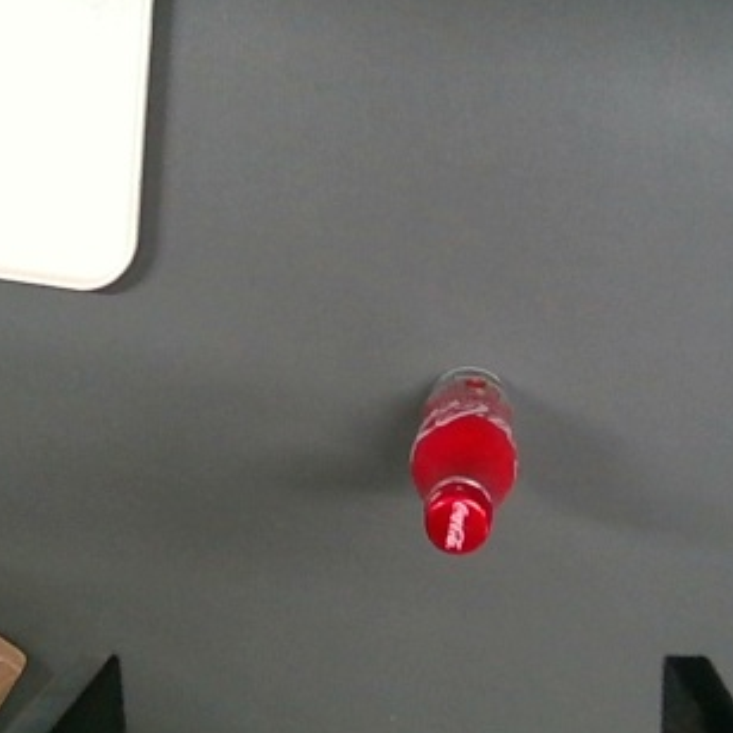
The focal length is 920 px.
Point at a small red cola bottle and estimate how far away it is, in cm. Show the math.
Position in the image: (462, 448)
Edge pixels: (410, 461), (515, 461)
Span in the image = 515 - 410 = 105 px
True span ≈ 5.0 cm
Distance = focal length · true span / span in the image = 920 · 5.0 / 105 = 43.8 cm
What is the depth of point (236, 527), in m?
0.588
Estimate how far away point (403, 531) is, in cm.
58.2
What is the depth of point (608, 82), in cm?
51.8
